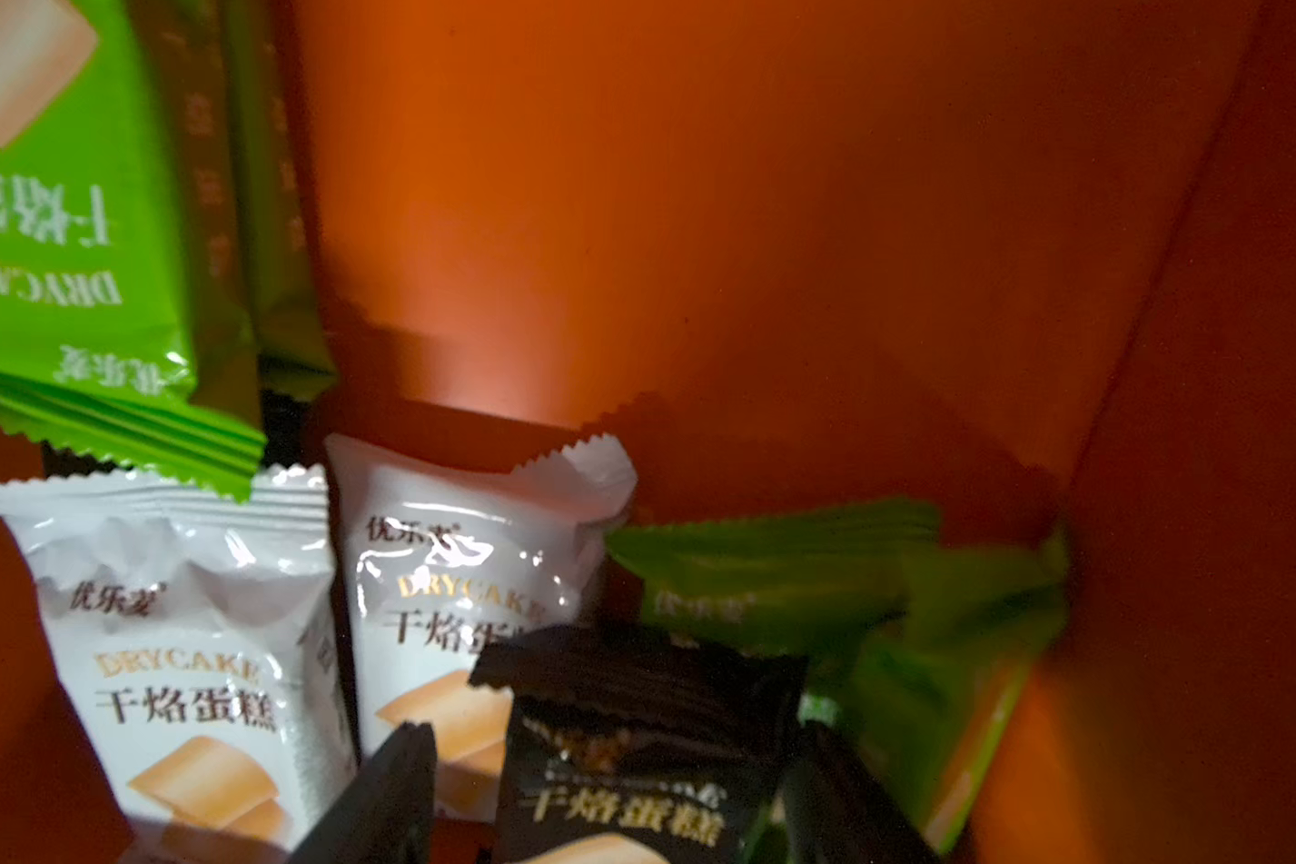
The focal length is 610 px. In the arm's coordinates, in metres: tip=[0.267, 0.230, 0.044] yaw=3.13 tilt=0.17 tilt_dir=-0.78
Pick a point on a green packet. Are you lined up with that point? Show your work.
Green packet: at (15, 7)
Going straight down, the gripper lands at: (605, 764)
Offset right in the picture ≈ -0.066 m
Offset up in the picture ≈ 0.096 m
Picture right, in the arm's axes = (cos(yaw), sin(yaw)) = (cos(3.13), sin(3.13)) = (-1.000, 0.012)
Picture up, in the arm's axes = (-sin(yaw), cos(yaw)) = (-0.012, -1.000)
Move = offset right · picture right + offset up · picture up = -0.066 · (-1.000, 0.012) + 0.096 · (-0.012, -1.000) = (0.065, -0.097) m
Target = tip + move = (0.267, 0.230) + (0.065, -0.097) = (0.332, 0.133) m
Length of the move = √(0.065² + (-0.097)²) = 0.117 m
Lined up (within 0.02 m)? 0.117 ≥ 0.02, so no
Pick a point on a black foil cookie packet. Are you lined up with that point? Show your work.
Black foil cookie packet: at (651, 723)
Going straight down, the gripper lands at: (605, 764)
Offset right in the picture ≈ 0.007 m
Offset up in the picture ≈ 0.012 m
Picture right, in the arm's axes = (cos(yaw), sin(yaw)) = (cos(3.13), sin(3.13)) = (-1.000, 0.012)
Picture up, in the arm's axes = (-sin(yaw), cos(yaw)) = (-0.012, -1.000)
Move = offset right · picture right + offset up · picture up = 0.007 · (-1.000, 0.012) + 0.012 · (-0.012, -1.000) = (-0.007, -0.012) m
Target = tip + move = (0.267, 0.230) + (-0.007, -0.012) = (0.260, 0.218) m
Length of the move = √((-0.007)² + (-0.012)²) = 0.014 m
Lined up (within 0.02 m)? 0.014 < 0.02, so yes
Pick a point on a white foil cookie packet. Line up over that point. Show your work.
White foil cookie packet: at (184, 582)
Going straight down, the gripper lands at: (605, 764)
Offset right in the picture ≈ -0.067 m
Offset up in the picture ≈ 0.024 m
Picture right, in the arm's axes = (cos(yaw), sin(yaw)) = (cos(3.13), sin(3.13)) = (-1.000, 0.012)
Picture up, in the arm's axes = (-sin(yaw), cos(yaw)) = (-0.012, -1.000)
Move = offset right · picture right + offset up · picture up = -0.067 · (-1.000, 0.012) + 0.024 · (-0.012, -1.000) = (0.067, -0.025) m
Target = tip + move = (0.267, 0.230) + (0.067, -0.025) = (0.334, 0.205) m
Length of the move = √(0.067² + (-0.025)²) = 0.072 m
Lined up already (within 0.02 m)? 0.072 ≥ 0.02, so no
